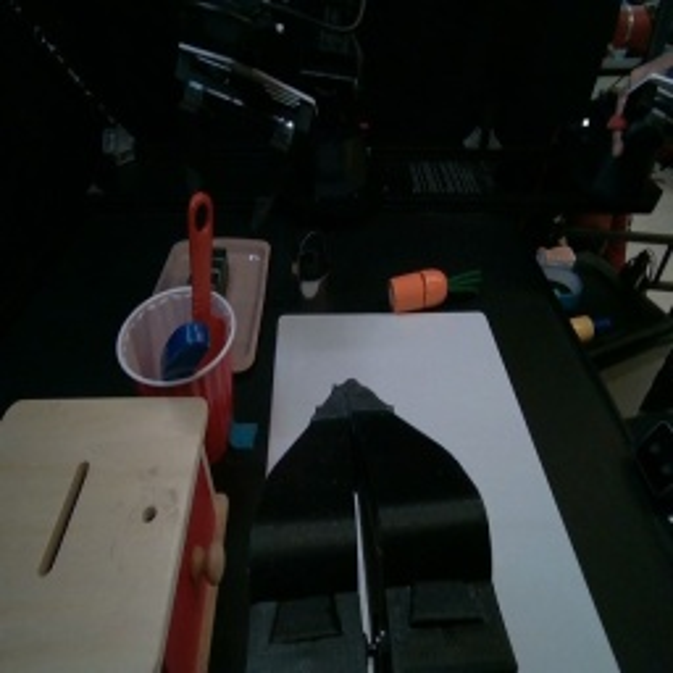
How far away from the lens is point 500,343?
460 mm

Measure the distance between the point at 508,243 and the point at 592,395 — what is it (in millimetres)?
230

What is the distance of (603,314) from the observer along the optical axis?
2.159 ft

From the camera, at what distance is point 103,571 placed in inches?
7.94

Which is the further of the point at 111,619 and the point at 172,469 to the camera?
the point at 172,469

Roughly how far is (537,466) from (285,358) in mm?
259

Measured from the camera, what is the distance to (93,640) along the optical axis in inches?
7.19

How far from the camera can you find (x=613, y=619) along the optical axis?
28.4cm

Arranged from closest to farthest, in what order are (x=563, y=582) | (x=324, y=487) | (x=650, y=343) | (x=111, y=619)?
1. (x=324, y=487)
2. (x=111, y=619)
3. (x=563, y=582)
4. (x=650, y=343)

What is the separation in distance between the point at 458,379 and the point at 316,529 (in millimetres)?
367

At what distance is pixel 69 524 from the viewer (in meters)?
0.216

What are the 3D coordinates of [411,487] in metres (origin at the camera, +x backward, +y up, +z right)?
(-0.078, -0.022, 0.014)

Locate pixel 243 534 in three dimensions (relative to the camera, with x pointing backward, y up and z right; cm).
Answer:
(-7.5, -2.7, -1.8)

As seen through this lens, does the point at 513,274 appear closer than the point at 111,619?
No

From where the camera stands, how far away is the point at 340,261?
561 mm

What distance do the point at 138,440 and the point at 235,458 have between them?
0.395 ft

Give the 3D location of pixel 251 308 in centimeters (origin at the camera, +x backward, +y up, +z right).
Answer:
(-48.8, 2.6, -10.5)

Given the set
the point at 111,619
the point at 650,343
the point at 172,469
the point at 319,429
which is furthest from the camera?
the point at 650,343

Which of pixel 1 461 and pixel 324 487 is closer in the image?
pixel 324 487

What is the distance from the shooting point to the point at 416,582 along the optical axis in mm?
69

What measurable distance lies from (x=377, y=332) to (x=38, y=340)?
15.30 inches

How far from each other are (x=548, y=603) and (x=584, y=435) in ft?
0.486

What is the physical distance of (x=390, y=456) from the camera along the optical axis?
0.091 meters
